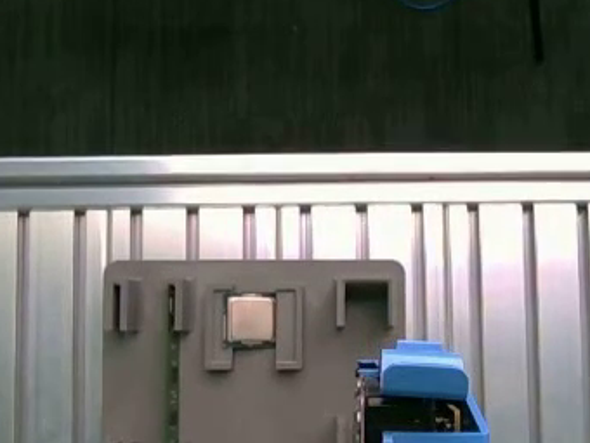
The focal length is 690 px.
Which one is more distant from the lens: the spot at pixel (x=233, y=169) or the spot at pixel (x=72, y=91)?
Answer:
Of the pair the spot at pixel (x=233, y=169) and the spot at pixel (x=72, y=91), the one farther out is the spot at pixel (x=72, y=91).
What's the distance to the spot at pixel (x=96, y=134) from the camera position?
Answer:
Looking through the camera, the spot at pixel (x=96, y=134) is about 54.1 inches away.
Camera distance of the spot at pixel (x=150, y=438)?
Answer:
The spot at pixel (x=150, y=438) appears at a camera distance of 18.1 inches.
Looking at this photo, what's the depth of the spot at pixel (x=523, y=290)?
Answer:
From the viewpoint of this photo, the spot at pixel (x=523, y=290) is 18.5 inches away.
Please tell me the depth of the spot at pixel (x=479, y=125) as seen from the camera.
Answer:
Looking through the camera, the spot at pixel (x=479, y=125) is about 52.1 inches away.
